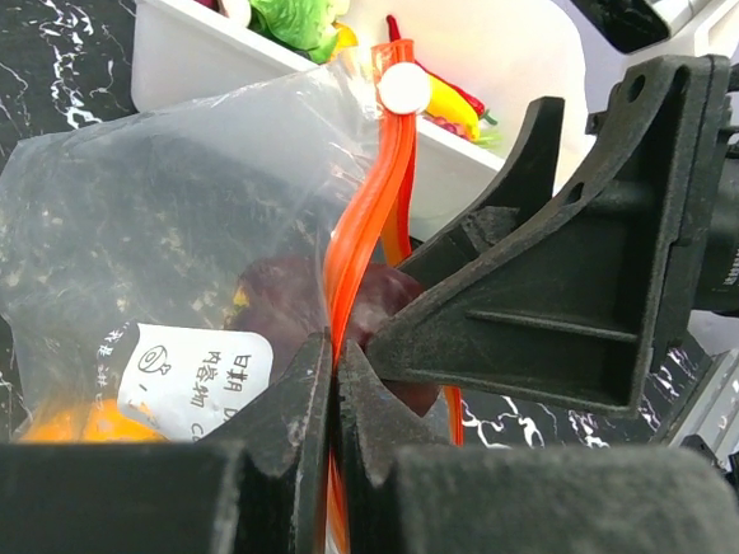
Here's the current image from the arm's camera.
The z-distance from the camera to the point at <154, 59> is 39.8 cm.
Of the point at <613, 172> and the point at <539, 177>, the one nearer the lens is the point at <613, 172>.
The depth of the point at <551, 102> is 23.0 cm.
The z-distance from the camera to the point at <457, 352> is 17.6 cm.
The scene depth at the point at <725, 202> is 18.0 cm.
Measured in 3D, the distance from the point at <457, 352> to the point at <613, 172> is 6.9 cm.
The estimated distance from the point at <551, 102> to the point at <539, 177> is 3.1 cm.
The picture puts the point at <559, 250> at a depth of 16.7 cm.
